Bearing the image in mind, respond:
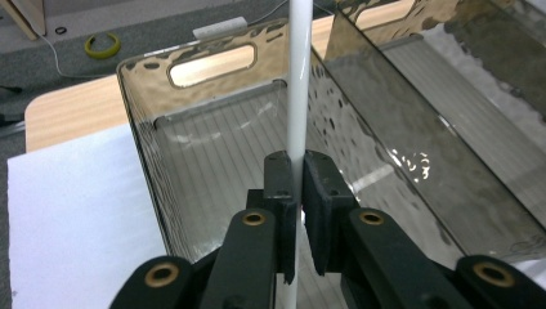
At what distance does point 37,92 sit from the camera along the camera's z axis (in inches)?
44.63

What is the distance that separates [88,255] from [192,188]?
0.094m

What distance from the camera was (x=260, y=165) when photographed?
10.30 inches

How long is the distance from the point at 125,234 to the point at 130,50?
1.289m

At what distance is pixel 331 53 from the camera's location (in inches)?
11.94

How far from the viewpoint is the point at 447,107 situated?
1.009 feet

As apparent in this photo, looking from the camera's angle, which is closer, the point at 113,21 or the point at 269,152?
the point at 269,152

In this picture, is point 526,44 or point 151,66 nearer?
point 151,66

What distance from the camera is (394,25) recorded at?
338 millimetres

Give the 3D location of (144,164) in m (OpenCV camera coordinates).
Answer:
(-0.082, 0.006, 0.178)

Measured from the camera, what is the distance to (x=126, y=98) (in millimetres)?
206

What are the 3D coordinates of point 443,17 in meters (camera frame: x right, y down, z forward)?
(0.206, -0.166, 0.333)

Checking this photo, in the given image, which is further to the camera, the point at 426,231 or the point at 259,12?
the point at 259,12

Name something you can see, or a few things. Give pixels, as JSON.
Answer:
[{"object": "white chopstick", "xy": [300, 84]}]

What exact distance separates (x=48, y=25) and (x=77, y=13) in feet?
0.472

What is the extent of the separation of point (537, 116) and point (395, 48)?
0.164 meters

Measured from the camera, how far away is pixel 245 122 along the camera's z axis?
0.932 feet

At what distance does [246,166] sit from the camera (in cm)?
26.0
